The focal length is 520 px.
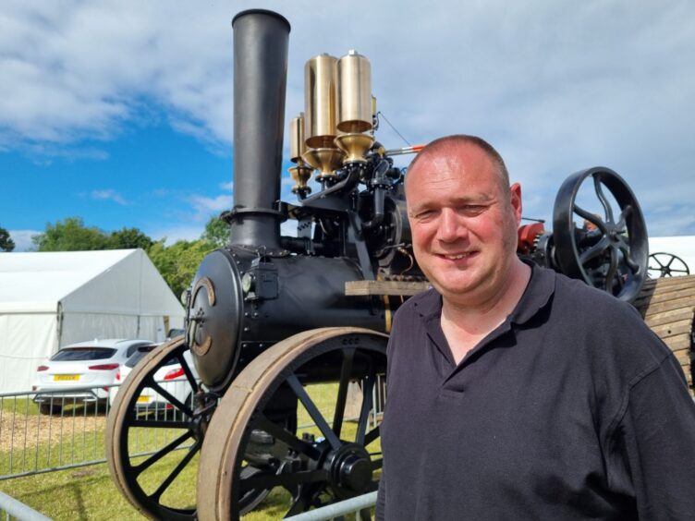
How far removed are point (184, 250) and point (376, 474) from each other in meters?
39.1

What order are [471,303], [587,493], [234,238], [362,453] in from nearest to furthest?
[587,493] → [471,303] → [362,453] → [234,238]

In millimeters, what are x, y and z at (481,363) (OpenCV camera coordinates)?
(273, 209, 1058)

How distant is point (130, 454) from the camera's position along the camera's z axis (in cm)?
545

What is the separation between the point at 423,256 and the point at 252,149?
95.1 inches

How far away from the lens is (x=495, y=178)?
3.67 ft

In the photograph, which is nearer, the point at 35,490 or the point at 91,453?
the point at 35,490

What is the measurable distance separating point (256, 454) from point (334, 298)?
969mm

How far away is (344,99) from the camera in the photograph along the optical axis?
3242mm

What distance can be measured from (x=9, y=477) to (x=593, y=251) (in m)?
5.32

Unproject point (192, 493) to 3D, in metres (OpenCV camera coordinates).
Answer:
(-1.29, 1.95, 4.36)

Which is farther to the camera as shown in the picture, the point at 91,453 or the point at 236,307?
the point at 91,453

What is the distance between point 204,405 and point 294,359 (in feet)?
3.31

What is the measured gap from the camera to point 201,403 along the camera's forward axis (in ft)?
10.3

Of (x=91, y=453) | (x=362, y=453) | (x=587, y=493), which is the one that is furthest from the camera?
(x=91, y=453)

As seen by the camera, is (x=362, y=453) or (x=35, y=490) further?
(x=35, y=490)

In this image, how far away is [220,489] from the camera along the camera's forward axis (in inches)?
84.0

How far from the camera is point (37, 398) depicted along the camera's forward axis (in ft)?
22.8

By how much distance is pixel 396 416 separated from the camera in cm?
118

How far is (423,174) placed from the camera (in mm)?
1157

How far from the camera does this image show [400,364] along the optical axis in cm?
126

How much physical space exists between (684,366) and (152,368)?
13.0 ft

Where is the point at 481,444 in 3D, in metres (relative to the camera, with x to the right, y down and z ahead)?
(0.25, 0.35, 0.99)
